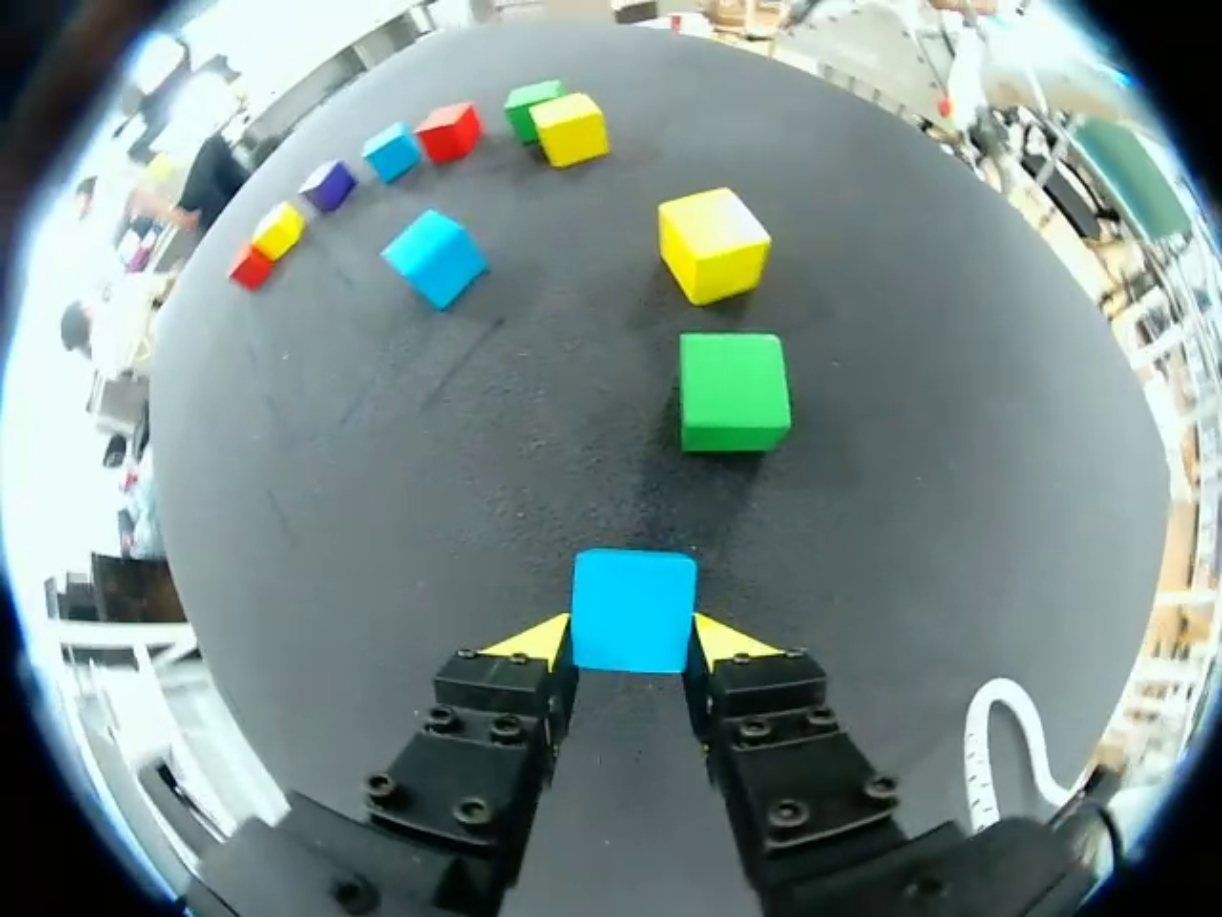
Between the blue cube at (634, 597) and the yellow cube at (715, 243), the one closer to the camera is the blue cube.
The blue cube at (634, 597) has a width of 3.1 centimetres.
The Euclidean distance from the blue cube at (634, 597) to the yellow cube at (715, 243) measures 11.6 centimetres.
